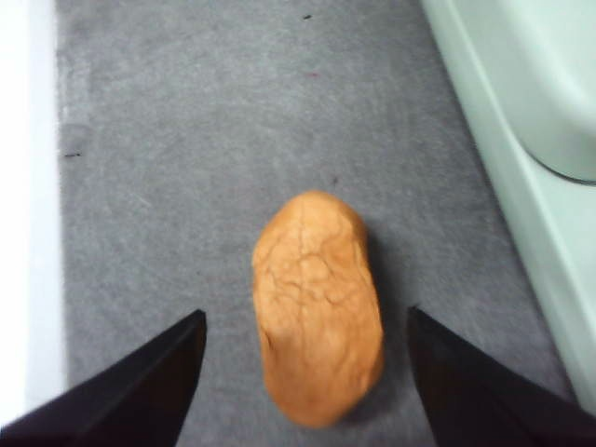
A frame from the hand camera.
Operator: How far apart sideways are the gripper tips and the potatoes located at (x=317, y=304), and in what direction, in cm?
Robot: Right: 0.3 cm
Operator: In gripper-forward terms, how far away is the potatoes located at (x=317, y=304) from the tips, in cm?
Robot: 2.8 cm
